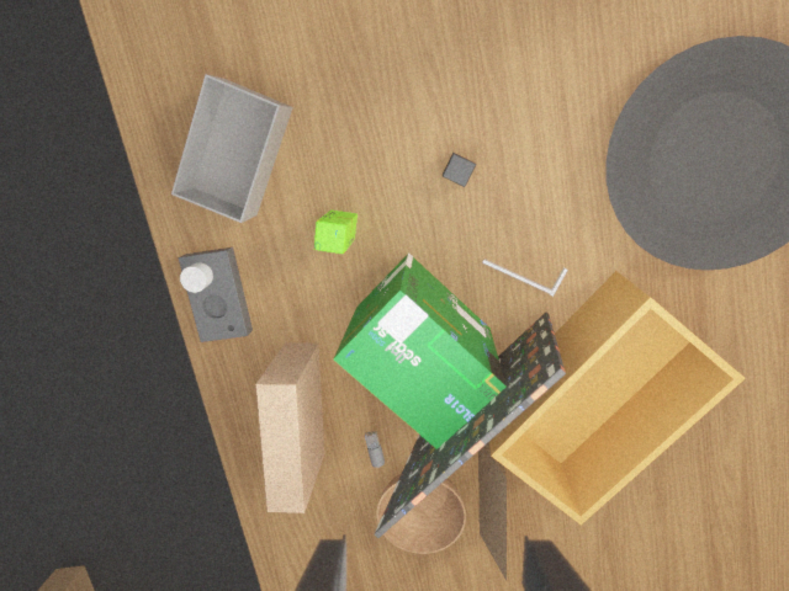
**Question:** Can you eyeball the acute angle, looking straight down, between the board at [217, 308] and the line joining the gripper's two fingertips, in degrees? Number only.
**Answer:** 80

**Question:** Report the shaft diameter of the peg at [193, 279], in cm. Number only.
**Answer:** 2.3

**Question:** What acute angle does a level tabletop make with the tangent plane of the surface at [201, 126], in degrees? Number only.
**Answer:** 90

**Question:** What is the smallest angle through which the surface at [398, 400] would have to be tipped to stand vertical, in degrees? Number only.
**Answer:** 90

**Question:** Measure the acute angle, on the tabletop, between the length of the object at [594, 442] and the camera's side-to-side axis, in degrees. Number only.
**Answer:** 51

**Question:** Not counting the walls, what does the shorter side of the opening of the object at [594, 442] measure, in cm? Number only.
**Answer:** 9.0

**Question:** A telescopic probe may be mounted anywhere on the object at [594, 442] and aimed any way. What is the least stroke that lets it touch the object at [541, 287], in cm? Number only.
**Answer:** 2.7

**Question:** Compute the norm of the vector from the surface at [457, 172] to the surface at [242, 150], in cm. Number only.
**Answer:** 19.2

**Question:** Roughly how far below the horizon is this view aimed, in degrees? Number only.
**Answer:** 73

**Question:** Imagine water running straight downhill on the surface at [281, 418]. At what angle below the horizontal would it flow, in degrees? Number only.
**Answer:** 0

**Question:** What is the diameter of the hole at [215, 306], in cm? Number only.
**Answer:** 2.3

